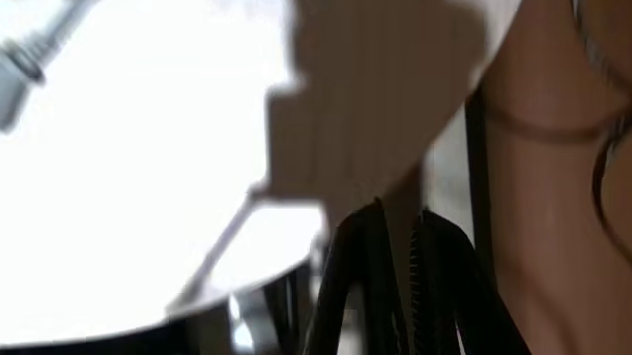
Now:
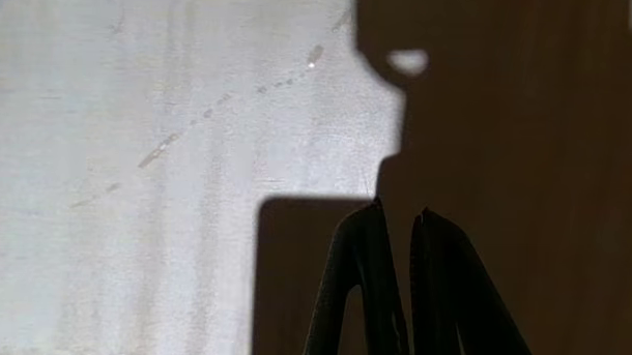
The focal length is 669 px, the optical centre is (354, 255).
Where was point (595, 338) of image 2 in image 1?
[394, 156]
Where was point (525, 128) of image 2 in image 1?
[348, 58]
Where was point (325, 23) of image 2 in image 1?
[248, 16]
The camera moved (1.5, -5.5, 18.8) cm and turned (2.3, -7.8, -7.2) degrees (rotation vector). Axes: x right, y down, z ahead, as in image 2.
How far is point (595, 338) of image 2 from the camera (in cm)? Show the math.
Same point in image 1: (394, 156)
Lens distortion: small
With the camera's turn undone = (394, 156) rotated by (-2.3, 7.8, 7.2) degrees = (497, 193)
Parallax in y = 193 − 338 = -145 px
Pixels from centre = 193 − 255 = -62 px
Depth = (focal length × move down − pixels from centre × move ahead) ÷ parallax = (669 × (-5.5) − (-62) × 18.8) ÷ (-145) = (-3679.5 − (-1165.6)) ÷ (-145) = -2513.9 ÷ (-145) = 17.3 cm
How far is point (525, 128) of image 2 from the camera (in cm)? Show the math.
Same point in image 1: (348, 58)
Lens distortion: small
With the camera's turn undone = (348, 58) rotated by (-2.3, 7.8, 7.2) degrees = (462, 91)
Parallax in x = 462 − 525 = -63 px
Pixels from centre = 462 − 354 = 108 px
Depth = (focal length × move right − pixels from centre × move ahead) ÷ parallax = (669 × 1.5 − 108 × 18.8) ÷ (-63) = (1003.5 − 2030.4) ÷ (-63) = -1026.9 ÷ (-63) = 16.3 cm
